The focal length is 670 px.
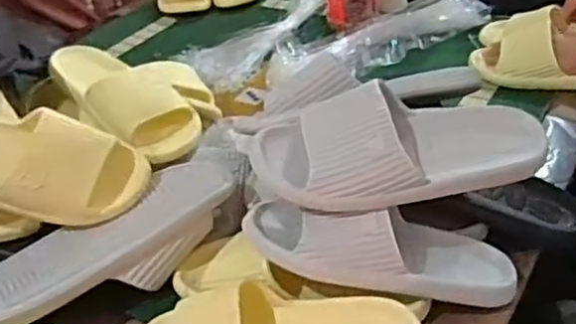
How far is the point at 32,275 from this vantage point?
2.277ft

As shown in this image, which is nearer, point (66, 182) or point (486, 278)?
point (486, 278)

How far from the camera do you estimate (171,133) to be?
0.843m

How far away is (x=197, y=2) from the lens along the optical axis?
4.578 ft

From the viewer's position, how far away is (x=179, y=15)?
1384mm

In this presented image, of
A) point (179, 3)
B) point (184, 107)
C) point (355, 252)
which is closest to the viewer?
point (355, 252)

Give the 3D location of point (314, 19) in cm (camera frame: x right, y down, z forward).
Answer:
(5.2, -26.8, 127.5)

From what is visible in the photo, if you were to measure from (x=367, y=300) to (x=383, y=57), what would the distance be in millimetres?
595

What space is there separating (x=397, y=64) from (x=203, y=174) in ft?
1.410

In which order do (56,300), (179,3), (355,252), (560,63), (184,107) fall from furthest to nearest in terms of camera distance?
(179,3), (560,63), (184,107), (56,300), (355,252)

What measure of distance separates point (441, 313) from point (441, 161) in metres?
0.149

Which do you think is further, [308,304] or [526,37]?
[526,37]

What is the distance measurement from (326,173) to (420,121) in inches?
4.70

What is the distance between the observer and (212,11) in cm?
139.3

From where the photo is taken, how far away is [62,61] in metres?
0.922

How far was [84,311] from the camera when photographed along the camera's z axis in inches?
33.96

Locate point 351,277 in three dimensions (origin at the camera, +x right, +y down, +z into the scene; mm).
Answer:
(59, 108, 625)

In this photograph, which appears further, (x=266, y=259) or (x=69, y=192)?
(x=69, y=192)

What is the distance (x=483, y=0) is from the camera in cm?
117.3

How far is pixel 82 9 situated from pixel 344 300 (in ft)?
3.466

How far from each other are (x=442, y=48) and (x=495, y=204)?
0.433 metres

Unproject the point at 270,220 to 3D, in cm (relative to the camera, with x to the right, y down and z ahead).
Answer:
(-1.6, 5.8, 67.3)

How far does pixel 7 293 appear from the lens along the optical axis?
0.681 m
